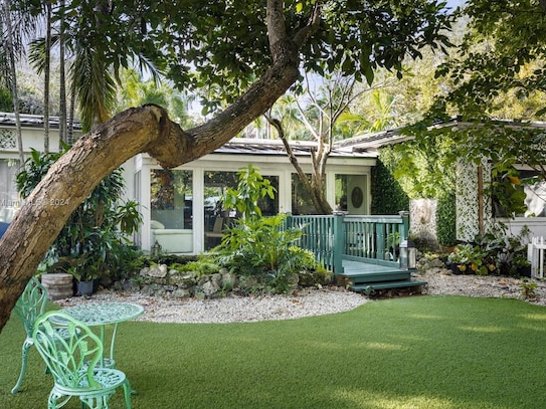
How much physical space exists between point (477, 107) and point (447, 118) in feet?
1.53

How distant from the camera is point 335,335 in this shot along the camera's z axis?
16.7ft

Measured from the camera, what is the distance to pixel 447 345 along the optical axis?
15.3 ft

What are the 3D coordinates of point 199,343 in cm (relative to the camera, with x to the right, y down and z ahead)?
(-77, 145, 478)

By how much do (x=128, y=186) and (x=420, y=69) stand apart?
1218 cm

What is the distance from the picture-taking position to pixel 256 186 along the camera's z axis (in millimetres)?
8900

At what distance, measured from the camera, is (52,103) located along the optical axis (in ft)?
78.6

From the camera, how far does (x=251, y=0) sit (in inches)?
191

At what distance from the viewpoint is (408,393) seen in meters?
3.40

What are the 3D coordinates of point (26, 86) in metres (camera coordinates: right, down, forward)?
(-13.12, -6.26, 24.10)

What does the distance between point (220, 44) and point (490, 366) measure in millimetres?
3887

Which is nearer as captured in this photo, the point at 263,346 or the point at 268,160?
the point at 263,346

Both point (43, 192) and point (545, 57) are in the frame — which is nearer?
point (43, 192)

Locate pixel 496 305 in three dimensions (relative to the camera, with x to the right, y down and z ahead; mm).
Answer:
(3185, 1450, 6632)

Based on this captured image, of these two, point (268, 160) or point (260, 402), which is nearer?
point (260, 402)

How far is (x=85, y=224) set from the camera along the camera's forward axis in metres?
7.58

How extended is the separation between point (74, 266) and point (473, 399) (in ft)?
19.8

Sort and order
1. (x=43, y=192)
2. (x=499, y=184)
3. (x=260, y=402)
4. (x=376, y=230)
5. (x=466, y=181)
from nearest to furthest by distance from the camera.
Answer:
1. (x=43, y=192)
2. (x=260, y=402)
3. (x=499, y=184)
4. (x=376, y=230)
5. (x=466, y=181)

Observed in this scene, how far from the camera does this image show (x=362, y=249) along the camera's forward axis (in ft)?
30.7

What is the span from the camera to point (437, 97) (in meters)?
5.71

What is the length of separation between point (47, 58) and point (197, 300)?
615 centimetres

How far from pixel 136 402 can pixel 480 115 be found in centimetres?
518

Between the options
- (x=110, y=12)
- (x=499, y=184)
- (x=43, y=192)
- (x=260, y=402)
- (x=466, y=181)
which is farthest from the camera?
(x=466, y=181)
